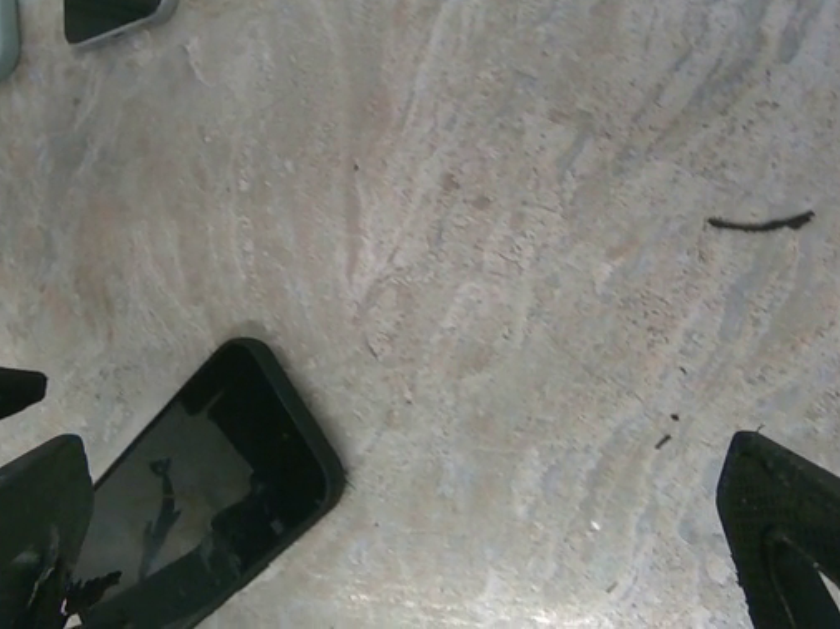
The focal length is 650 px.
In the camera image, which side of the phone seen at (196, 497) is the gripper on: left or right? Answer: right
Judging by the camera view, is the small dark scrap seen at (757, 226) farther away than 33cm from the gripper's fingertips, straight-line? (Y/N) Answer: N
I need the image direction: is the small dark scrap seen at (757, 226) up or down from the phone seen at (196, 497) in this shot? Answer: up
